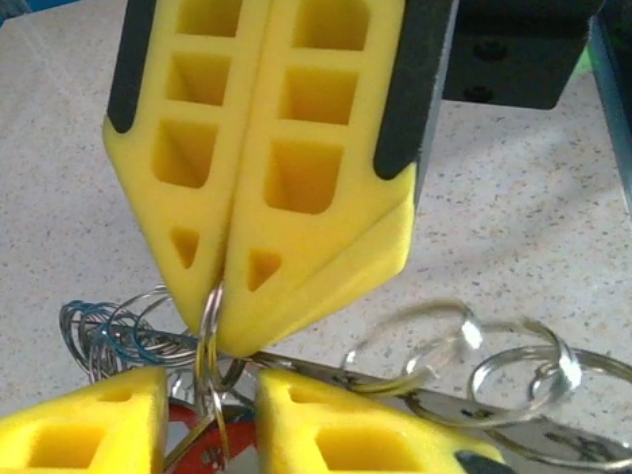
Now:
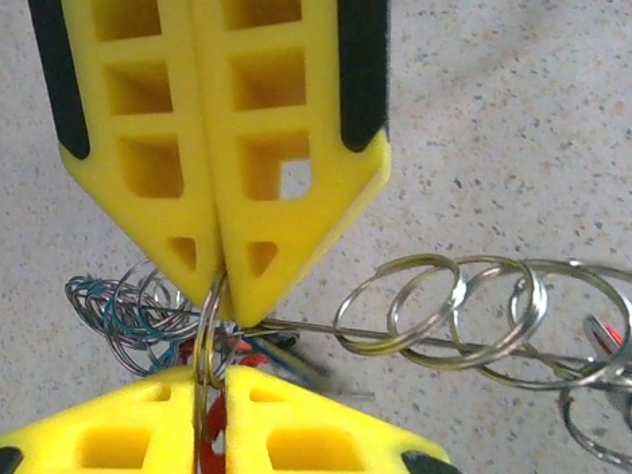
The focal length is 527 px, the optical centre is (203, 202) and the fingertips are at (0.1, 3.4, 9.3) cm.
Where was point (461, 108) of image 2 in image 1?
[459, 288]
